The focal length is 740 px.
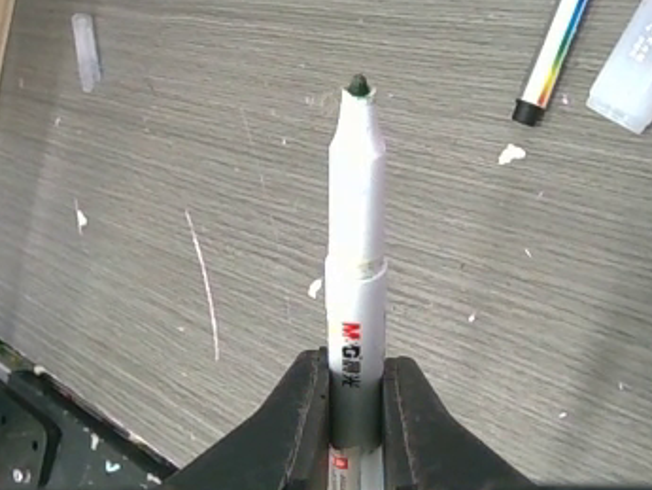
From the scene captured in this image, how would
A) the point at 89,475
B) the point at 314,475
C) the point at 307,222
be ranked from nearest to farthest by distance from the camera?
the point at 314,475 < the point at 307,222 < the point at 89,475

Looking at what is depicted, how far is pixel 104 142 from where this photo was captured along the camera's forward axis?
442 mm

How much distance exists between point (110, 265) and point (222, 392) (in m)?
0.12

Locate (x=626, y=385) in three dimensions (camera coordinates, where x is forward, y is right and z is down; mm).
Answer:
(241, 101, 47)

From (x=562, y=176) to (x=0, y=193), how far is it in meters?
0.40

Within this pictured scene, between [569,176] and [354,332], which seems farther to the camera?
[569,176]

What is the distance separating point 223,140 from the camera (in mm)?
376

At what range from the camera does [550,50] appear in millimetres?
259

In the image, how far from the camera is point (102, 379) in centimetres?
43.0

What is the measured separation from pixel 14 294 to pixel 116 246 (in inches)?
4.60

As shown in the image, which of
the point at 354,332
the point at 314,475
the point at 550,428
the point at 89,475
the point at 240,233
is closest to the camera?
the point at 314,475

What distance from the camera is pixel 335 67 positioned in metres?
0.33

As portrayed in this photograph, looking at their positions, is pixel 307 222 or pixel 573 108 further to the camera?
pixel 307 222

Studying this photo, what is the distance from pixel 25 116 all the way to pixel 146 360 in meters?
0.20

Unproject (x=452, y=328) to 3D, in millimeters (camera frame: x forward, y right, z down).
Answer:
(285, 49, 32)

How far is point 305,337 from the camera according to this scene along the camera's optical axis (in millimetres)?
334

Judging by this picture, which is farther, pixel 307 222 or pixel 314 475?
pixel 307 222

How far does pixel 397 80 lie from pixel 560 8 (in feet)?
0.25

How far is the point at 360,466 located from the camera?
14.0cm

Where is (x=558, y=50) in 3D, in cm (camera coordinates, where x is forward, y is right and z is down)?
(25.8, 8.1, -6.8)

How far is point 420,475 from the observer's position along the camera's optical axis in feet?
0.27

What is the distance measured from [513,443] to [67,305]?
0.30 meters

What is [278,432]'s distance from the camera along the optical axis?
0.10 meters
